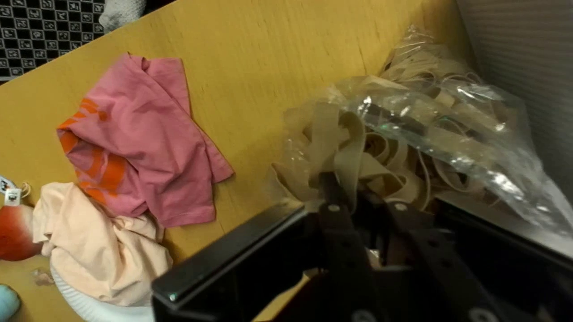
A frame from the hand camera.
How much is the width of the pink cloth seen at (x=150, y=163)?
16.2 centimetres

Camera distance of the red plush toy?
47.2 centimetres

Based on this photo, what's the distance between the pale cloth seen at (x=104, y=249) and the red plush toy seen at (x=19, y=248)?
16.3 centimetres

